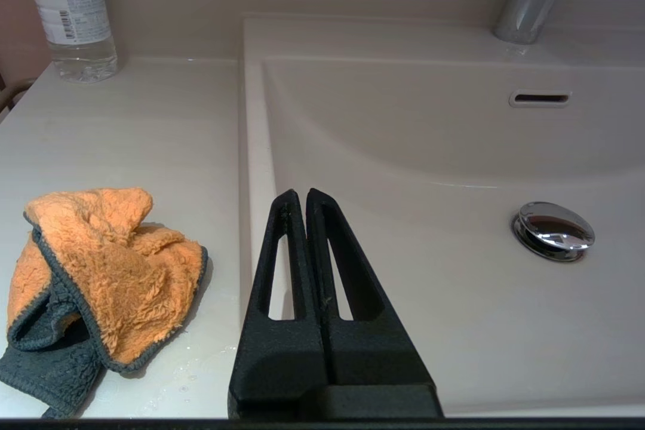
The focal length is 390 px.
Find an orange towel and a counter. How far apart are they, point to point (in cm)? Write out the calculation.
Orange towel: at (106, 275), depth ≈ 17.6 cm
Counter: at (136, 131), depth ≈ 36.7 cm
Difference across the image ≈ 12.1 cm
Depth difference = 36.7 - 17.6 = 19.1 cm
Distance = sqrt(difference across the image^2 + depth difference^2) = sqrt(12.1^2 + 19.1^2) = 22.6 cm
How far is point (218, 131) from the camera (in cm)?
37.3
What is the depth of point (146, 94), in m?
0.42
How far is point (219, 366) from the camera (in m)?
0.20
